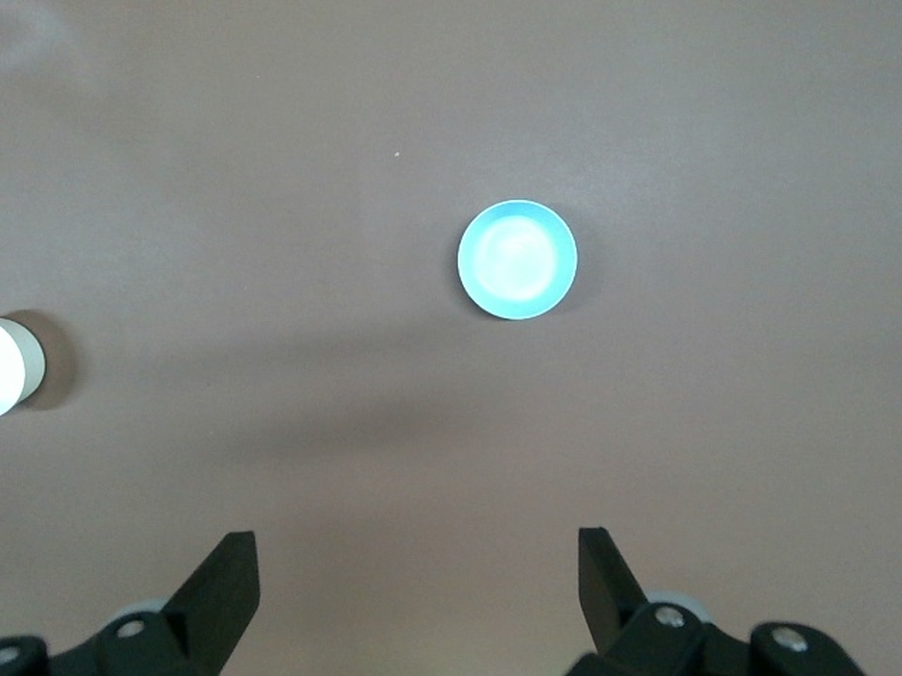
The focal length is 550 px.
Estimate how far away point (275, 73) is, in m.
0.58
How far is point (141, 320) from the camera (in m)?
0.63
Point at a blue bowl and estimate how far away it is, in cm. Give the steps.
Location: (517, 259)
Endpoints: (457, 260), (577, 260)
Size in pixels = 577 - 457 = 120 px
Physical size ≈ 12.6 cm
Distance from the camera = focal length · physical size / size in pixels = 550 · 12.6 / 120 = 57.8 cm
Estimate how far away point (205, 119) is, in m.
0.59
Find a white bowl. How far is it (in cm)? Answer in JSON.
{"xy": [17, 364], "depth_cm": 57.5}
